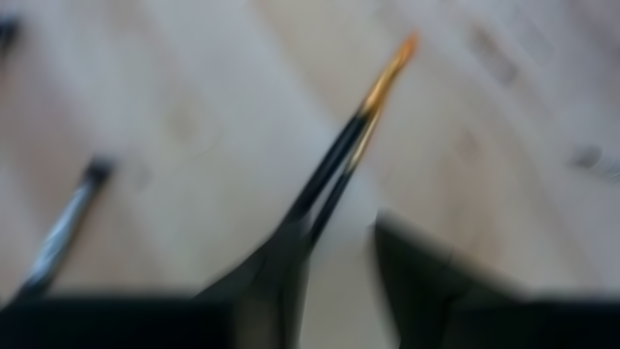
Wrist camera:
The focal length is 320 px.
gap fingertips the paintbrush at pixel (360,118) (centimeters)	5
